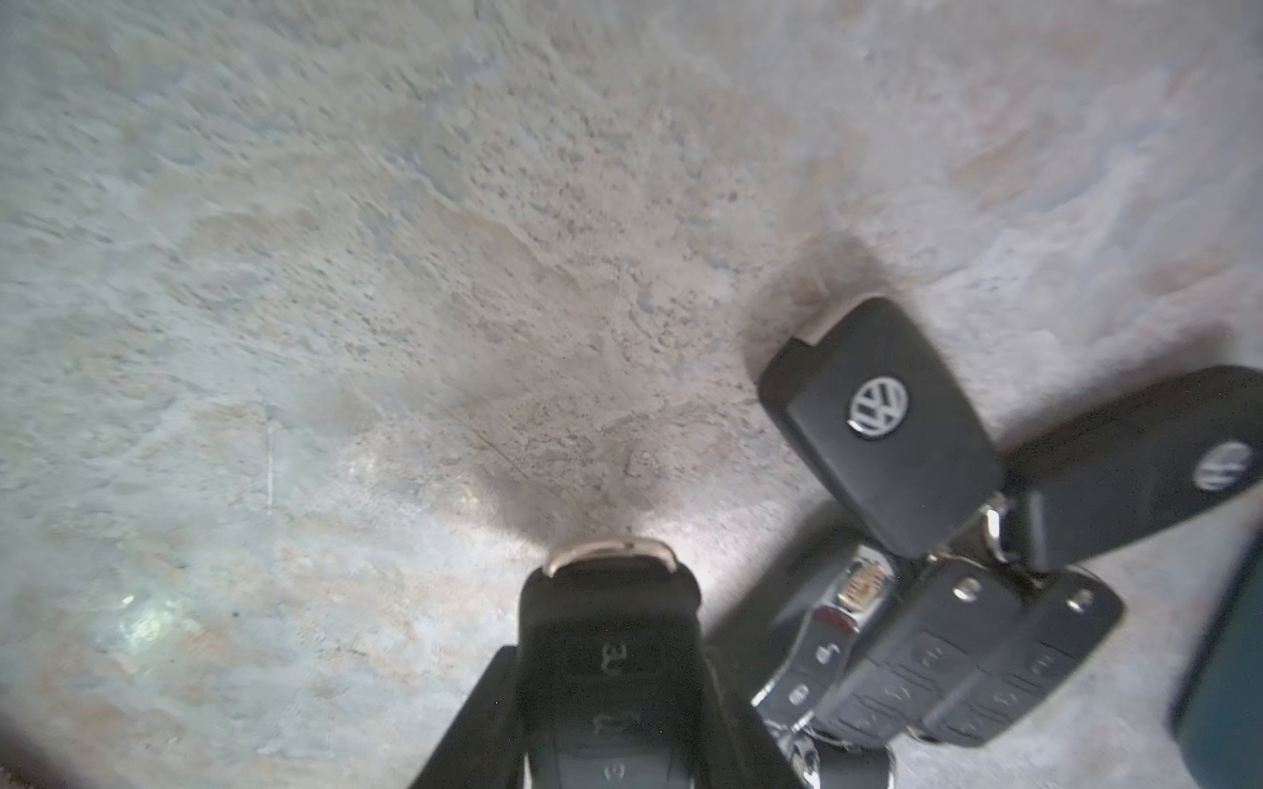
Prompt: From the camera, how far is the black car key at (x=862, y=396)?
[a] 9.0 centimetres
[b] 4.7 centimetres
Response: [a]

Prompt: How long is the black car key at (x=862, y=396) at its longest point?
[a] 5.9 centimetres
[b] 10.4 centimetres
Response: [a]

